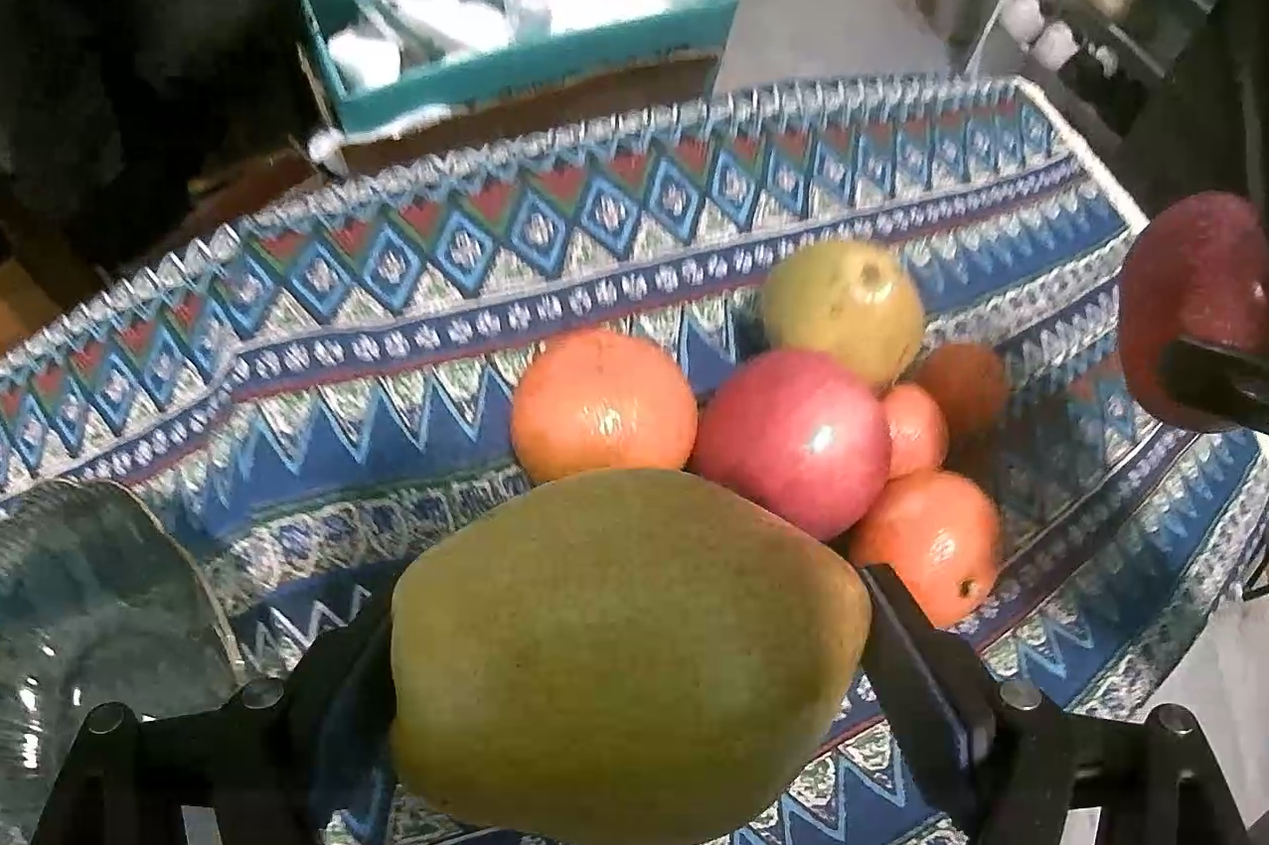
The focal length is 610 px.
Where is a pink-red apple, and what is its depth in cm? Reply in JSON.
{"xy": [792, 442], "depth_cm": 19.1}
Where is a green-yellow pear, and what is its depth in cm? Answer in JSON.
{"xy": [628, 662], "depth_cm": 7.0}
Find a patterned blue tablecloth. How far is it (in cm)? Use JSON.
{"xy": [404, 369], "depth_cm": 24.4}
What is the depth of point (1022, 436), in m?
0.28
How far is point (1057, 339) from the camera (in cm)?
30.6
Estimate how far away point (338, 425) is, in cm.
22.2
